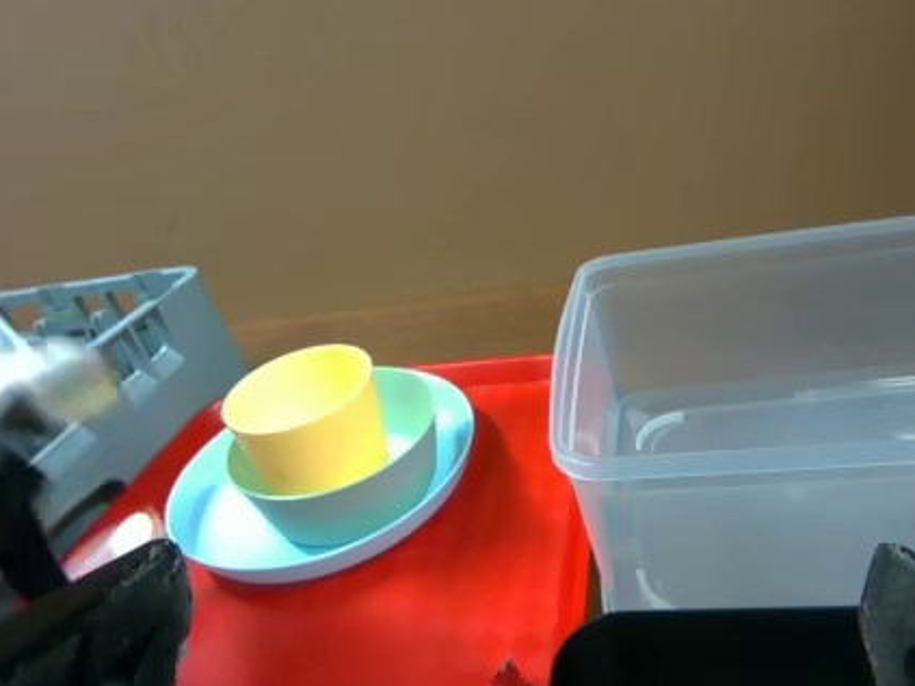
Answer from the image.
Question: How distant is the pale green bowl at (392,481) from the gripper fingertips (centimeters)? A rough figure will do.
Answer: 27

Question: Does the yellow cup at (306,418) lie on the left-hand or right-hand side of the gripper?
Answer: left

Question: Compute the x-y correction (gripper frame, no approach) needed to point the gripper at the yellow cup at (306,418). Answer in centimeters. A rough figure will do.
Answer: left 11 and down 12

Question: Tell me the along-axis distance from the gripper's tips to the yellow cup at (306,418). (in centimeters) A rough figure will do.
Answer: 22

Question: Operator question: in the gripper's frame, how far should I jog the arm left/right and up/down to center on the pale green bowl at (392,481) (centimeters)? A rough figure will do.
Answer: left 7 and down 15

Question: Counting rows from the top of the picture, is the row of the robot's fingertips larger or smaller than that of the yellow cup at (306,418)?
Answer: larger

